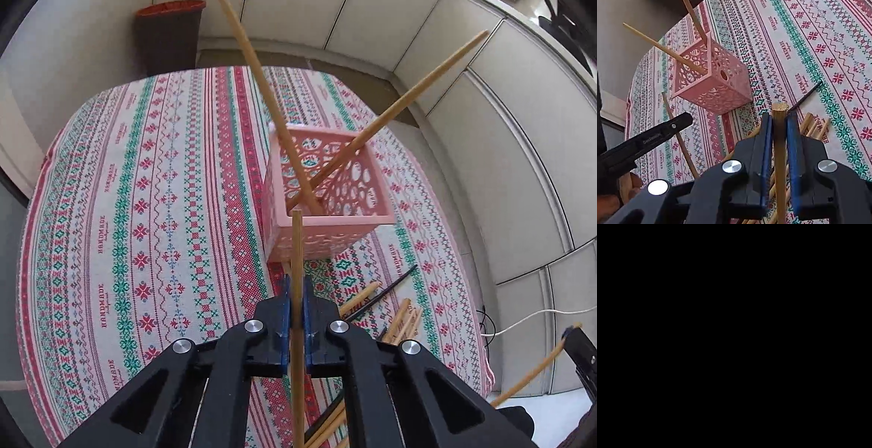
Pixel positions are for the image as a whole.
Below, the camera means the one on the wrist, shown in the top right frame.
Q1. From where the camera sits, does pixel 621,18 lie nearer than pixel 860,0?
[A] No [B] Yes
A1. A

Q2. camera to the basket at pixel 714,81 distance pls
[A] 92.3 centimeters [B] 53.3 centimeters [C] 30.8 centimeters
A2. C

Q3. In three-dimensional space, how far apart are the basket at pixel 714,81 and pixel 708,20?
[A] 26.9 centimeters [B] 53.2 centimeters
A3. A

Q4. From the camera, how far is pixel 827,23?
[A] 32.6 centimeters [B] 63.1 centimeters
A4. A

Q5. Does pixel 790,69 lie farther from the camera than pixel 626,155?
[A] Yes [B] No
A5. A

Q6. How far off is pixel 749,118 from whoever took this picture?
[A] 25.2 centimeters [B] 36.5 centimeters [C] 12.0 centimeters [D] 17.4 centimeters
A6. B

